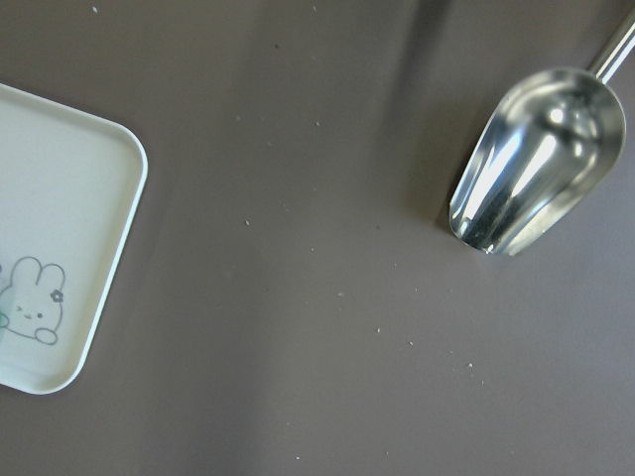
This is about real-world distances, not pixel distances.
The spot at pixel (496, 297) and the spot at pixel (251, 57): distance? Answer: about 27.7 centimetres
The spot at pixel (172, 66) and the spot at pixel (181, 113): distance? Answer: about 3.9 centimetres
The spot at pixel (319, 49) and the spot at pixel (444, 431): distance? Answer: about 32.4 centimetres
